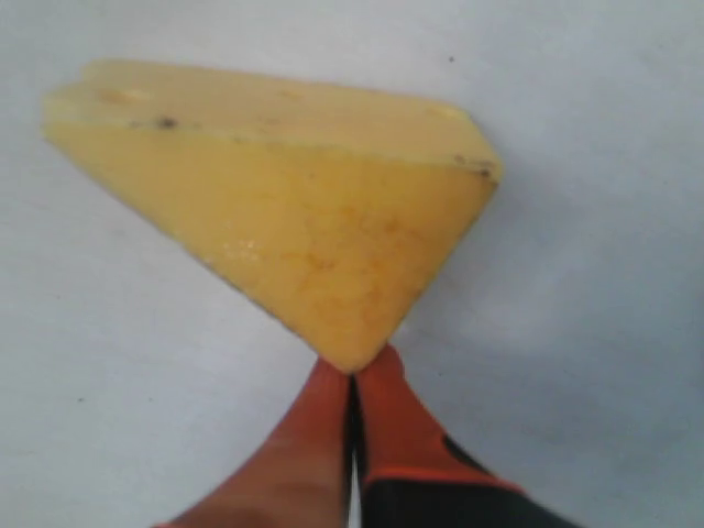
Q: Gripper-frame vertical error to the cheese located at (326, 197)?
A: up: 5.0cm
Q: how much to nudge the hand left or right for the cheese located at (326, 197)
A: left: 0.6cm
